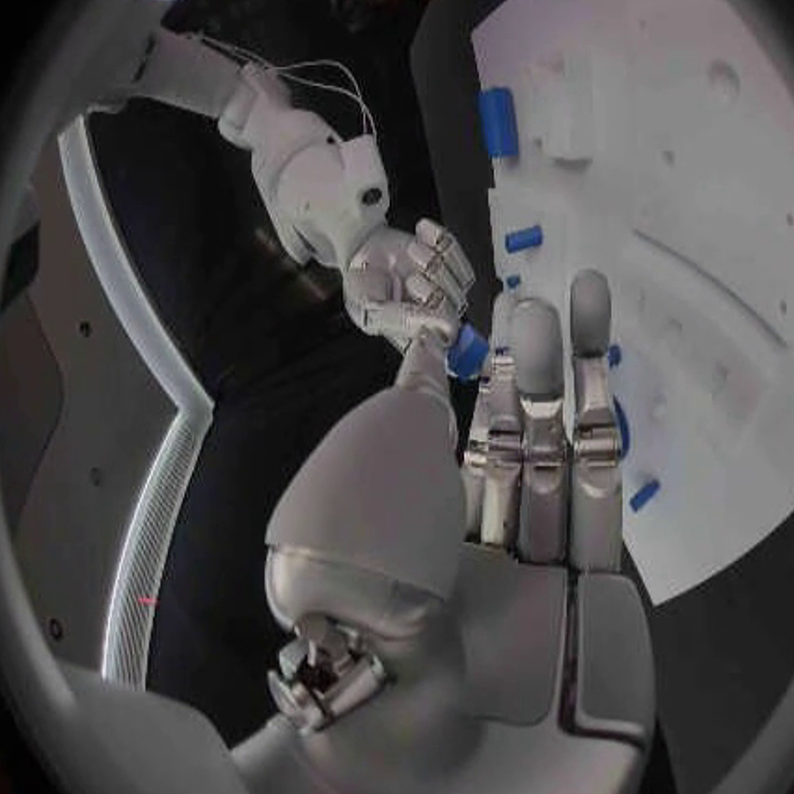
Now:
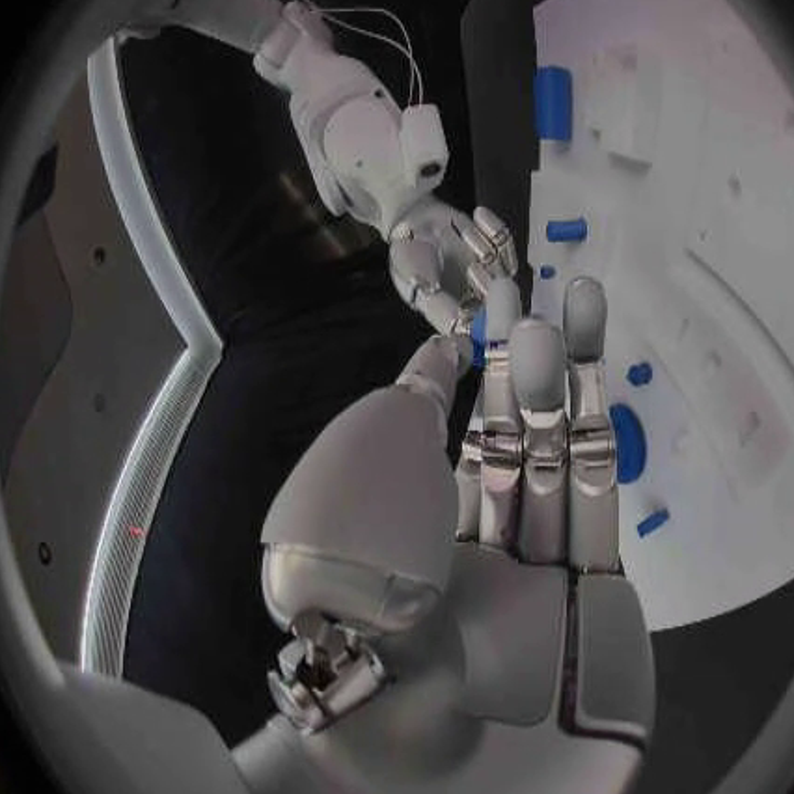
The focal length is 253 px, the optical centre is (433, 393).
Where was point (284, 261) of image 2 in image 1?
[265, 315]
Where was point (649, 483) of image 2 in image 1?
[636, 457]
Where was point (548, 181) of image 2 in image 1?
[503, 196]
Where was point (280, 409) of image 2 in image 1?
[275, 461]
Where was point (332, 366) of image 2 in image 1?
[322, 411]
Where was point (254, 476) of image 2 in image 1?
[256, 531]
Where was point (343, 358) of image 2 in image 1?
[333, 402]
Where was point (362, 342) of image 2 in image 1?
[349, 383]
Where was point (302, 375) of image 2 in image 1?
[294, 425]
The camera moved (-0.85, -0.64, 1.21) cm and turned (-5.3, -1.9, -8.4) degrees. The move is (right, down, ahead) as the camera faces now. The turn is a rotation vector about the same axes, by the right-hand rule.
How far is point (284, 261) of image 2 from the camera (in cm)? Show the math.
In image 1: (265, 315)
Lens distortion: too large to triangulate
Estimated depth ~ 104.1 cm
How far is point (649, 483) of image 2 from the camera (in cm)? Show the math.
In image 1: (636, 457)
Lens distortion: too large to triangulate
Estimated depth ~ 15.9 cm
